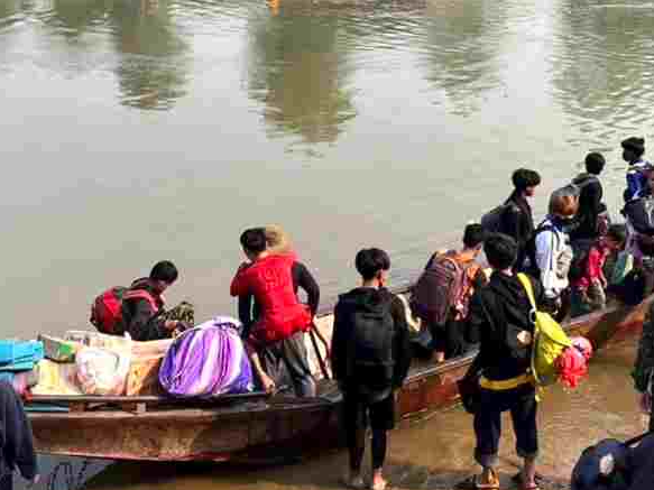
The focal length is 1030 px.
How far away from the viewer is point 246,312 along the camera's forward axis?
7549 millimetres

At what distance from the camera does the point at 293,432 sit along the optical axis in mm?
7655

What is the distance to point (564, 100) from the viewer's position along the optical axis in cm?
2120

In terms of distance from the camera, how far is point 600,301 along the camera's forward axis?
9.20 meters

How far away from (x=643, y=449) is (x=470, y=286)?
12.2 feet

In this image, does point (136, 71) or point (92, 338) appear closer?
point (92, 338)

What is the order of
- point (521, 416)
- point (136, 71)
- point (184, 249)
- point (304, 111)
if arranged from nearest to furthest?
1. point (521, 416)
2. point (184, 249)
3. point (304, 111)
4. point (136, 71)

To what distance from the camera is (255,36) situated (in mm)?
28786

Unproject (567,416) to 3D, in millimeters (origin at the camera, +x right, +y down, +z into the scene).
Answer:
(2065, 1477, 8758)

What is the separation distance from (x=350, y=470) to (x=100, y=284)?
17.0 feet

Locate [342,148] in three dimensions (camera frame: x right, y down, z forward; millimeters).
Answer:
(277, -1647, 17566)

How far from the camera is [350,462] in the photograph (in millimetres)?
7482

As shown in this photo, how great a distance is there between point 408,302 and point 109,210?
672 cm

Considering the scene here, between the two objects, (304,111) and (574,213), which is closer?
(574,213)

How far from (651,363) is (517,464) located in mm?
1899

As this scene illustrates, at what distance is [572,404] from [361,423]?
255 cm

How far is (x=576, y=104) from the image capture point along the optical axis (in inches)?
818

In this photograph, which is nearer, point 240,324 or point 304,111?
point 240,324

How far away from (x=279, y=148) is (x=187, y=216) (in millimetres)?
3929

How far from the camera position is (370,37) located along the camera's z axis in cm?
2892

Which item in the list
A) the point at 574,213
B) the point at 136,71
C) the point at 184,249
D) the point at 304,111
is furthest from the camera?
the point at 136,71

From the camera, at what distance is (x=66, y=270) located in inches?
480

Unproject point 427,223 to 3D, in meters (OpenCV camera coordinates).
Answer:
(1.35, -0.29, 13.70)
